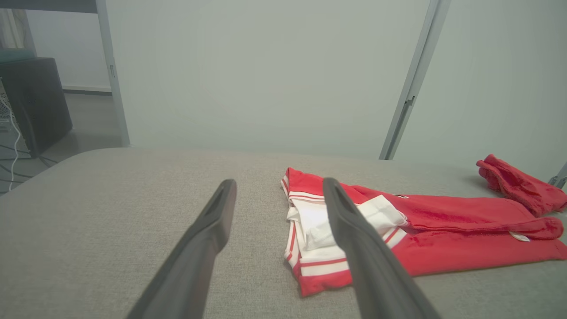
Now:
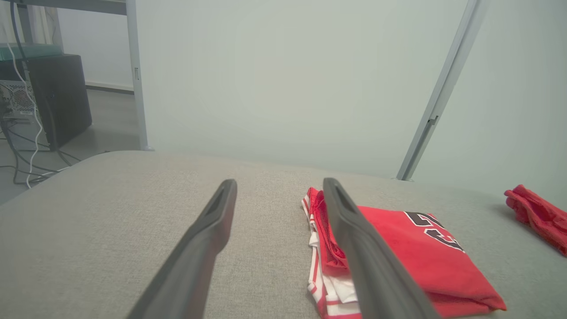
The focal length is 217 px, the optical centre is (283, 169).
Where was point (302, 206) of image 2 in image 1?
[281, 187]
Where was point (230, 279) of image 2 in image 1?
hidden
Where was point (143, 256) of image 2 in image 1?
[126, 241]
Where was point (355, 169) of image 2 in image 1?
[338, 153]
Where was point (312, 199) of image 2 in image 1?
[290, 178]
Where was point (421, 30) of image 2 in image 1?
[393, 11]
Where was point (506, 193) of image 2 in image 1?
[478, 163]
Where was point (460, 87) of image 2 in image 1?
[434, 66]
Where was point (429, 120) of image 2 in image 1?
[406, 102]
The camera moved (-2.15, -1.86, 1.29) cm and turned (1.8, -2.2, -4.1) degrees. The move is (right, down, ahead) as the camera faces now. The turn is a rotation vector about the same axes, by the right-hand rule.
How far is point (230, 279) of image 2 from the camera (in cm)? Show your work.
Same point in image 1: hidden, so can't triangulate
Estimated depth ≈ 22.3 cm
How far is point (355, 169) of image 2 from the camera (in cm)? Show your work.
Same point in image 1: (338, 153)
Lens distortion: small
Without the rotation = (338, 153) rotated by (-1.8, 2.2, 4.1) degrees = (348, 164)
Parallax in x = 348 − 355 = -7 px, too small to triangulate
Estimated depth ≈ 81.3 cm
